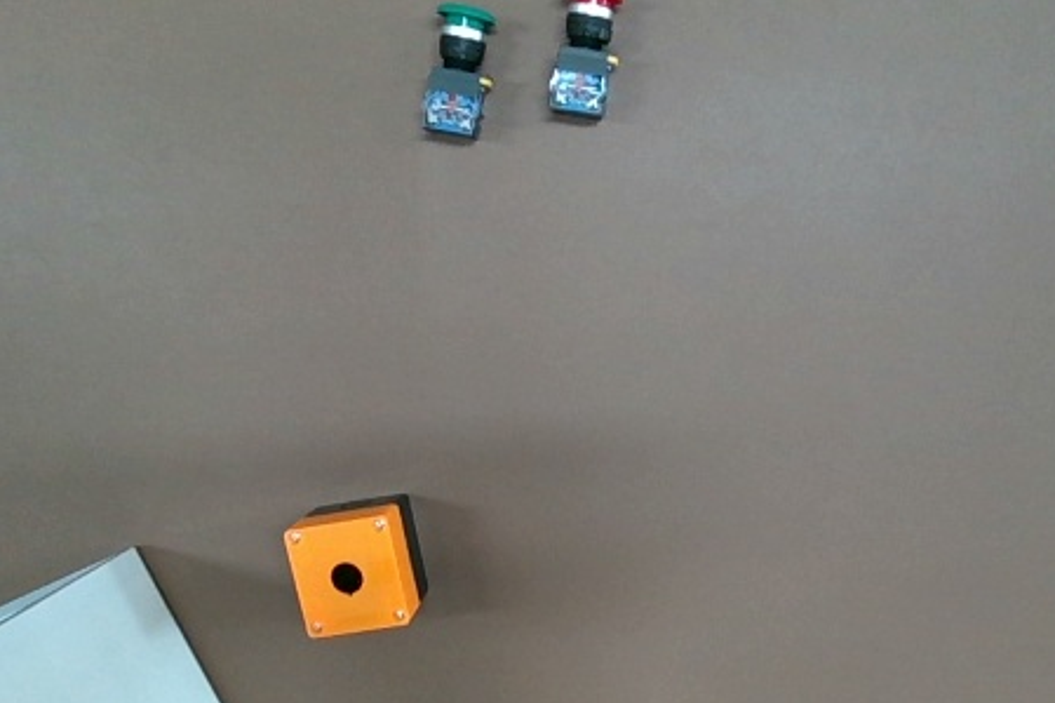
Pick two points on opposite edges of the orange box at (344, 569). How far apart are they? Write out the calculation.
True size ≈ 8.4 cm
Edges: (294, 580), (419, 555)
Size in pixels = √((419 − 294)² + (580 − 555)²) = 127 px
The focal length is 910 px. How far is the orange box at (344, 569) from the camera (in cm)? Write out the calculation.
Depth = focal length × true size ÷ size in pixels = 910 × 8.4 ÷ 127 = 60.2 cm
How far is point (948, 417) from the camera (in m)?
0.64
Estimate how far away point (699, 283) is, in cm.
62.5
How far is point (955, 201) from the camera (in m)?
0.61
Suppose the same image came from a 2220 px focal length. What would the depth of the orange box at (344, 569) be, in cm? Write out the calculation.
Depth = focal length × true size ÷ size in pixels = 2220 × 8.4 ÷ 127 = 146.8 cm
